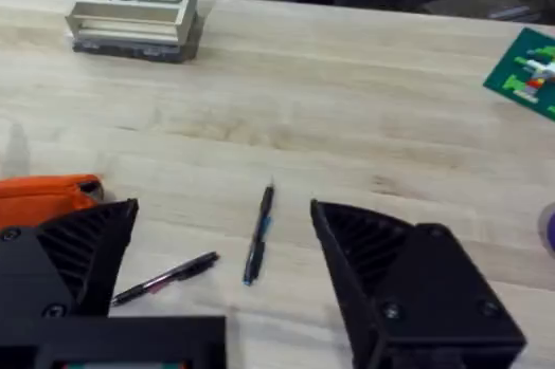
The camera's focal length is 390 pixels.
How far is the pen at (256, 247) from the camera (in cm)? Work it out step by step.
Physical size ≈ 13.4 cm
Endpoints: (248, 284), (272, 183)
Apparent size = √((272 − 248)² + (284 − 183)²) = 104 px
Distance = focal length × physical size ÷ apparent size = 390 × 13.4 ÷ 104 = 50.2 cm
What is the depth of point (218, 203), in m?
0.510
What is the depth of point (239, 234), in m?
0.487
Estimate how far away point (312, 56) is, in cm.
62.9
